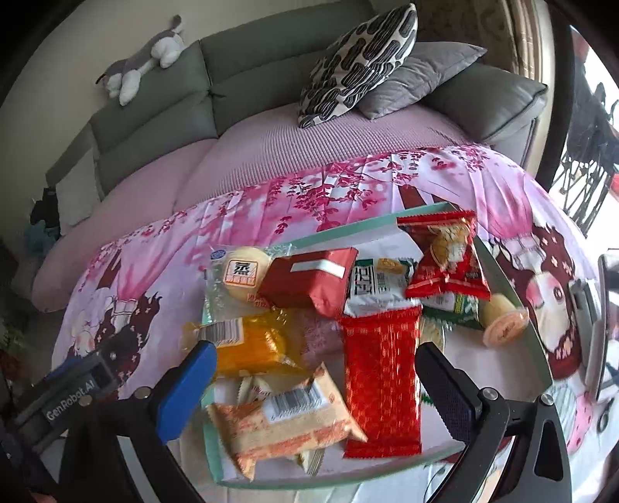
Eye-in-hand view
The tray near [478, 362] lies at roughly 6 in from the camera.
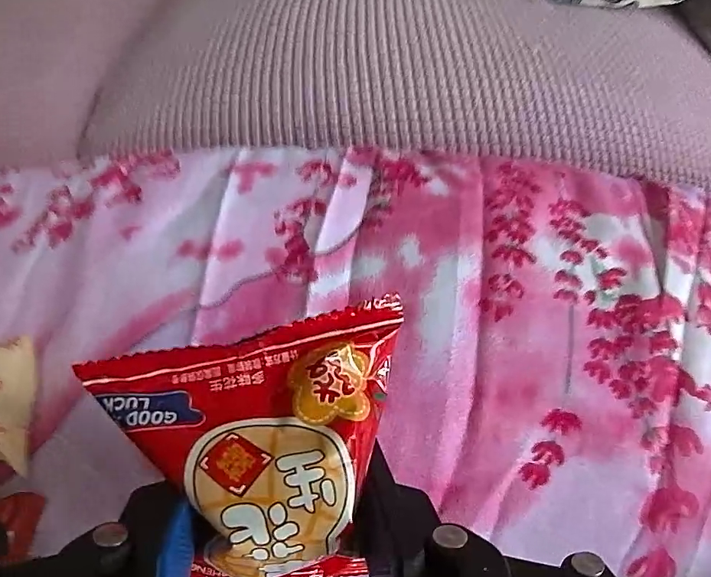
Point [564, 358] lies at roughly 7 in from the camera.
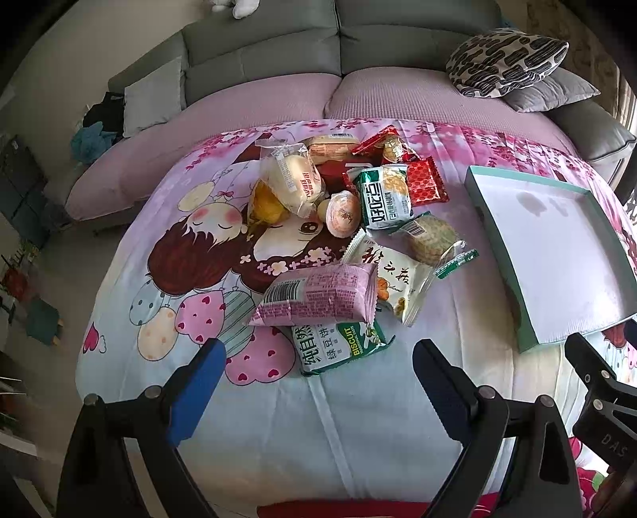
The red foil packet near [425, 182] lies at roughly 10 in from the camera.
